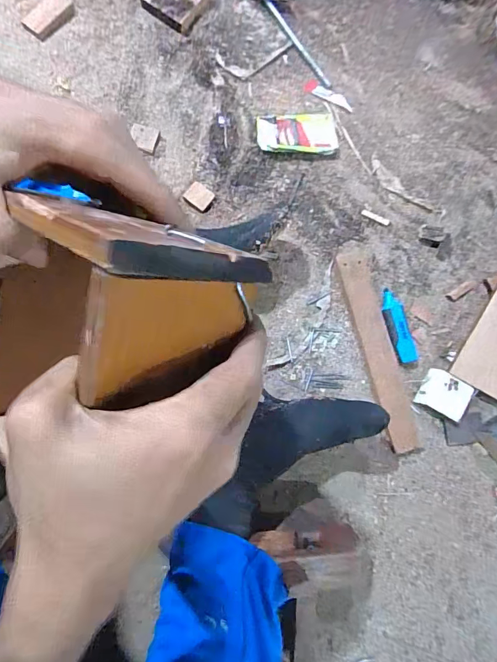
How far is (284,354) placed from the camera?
0.53 meters

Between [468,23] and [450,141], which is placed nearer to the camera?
[450,141]

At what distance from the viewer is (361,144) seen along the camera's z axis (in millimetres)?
645

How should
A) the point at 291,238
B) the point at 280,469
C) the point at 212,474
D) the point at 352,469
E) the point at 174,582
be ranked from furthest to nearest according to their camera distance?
the point at 291,238
the point at 352,469
the point at 280,469
the point at 174,582
the point at 212,474

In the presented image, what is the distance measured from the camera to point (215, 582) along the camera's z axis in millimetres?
354

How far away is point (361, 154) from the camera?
63.9 centimetres

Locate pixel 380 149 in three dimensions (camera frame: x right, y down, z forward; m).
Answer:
(0.183, -0.255, 0.647)

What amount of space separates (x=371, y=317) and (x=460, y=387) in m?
0.14

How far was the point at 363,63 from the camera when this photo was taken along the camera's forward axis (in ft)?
2.27

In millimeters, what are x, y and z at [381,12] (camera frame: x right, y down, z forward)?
(198, -487, 724)

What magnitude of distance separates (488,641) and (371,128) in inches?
27.51

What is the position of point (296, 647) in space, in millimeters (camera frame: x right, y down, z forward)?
(53, 364, 418)

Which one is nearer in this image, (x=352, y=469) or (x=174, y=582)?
(x=174, y=582)

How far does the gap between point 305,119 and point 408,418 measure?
0.45 metres

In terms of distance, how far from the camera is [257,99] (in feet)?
2.11

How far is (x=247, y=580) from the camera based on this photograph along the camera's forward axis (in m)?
0.37

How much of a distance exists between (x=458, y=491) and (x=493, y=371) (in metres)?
0.16

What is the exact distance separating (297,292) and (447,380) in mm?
221

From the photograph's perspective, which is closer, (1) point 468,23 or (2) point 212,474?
(2) point 212,474

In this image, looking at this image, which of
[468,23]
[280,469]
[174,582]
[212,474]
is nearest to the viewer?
[212,474]

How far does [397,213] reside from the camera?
61.4cm

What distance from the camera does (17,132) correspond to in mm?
188

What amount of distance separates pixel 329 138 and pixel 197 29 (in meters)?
0.28
